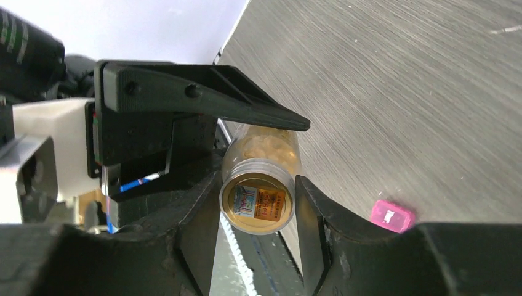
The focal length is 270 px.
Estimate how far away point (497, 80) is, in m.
0.251
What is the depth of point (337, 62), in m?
0.387
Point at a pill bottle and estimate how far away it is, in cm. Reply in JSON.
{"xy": [261, 160], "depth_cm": 13.9}
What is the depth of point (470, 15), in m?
0.270
